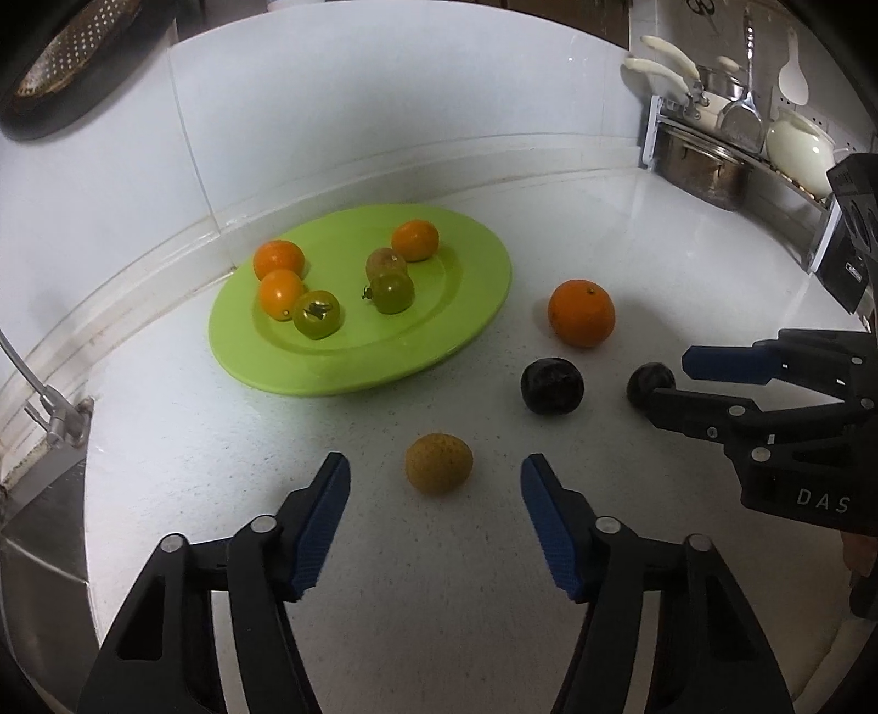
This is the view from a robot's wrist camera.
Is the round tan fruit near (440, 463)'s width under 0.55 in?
no
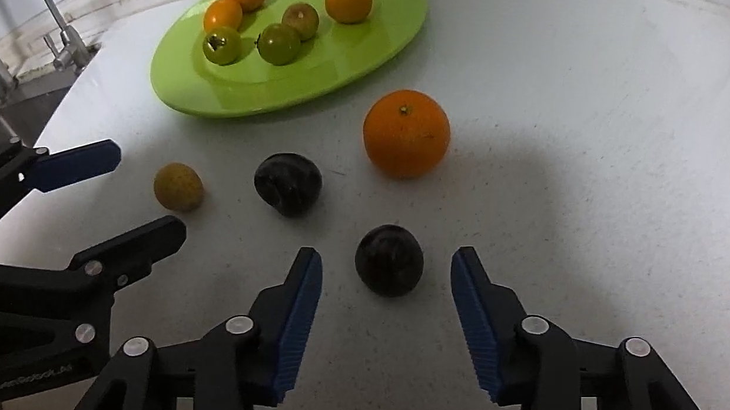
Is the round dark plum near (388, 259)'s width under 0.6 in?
no
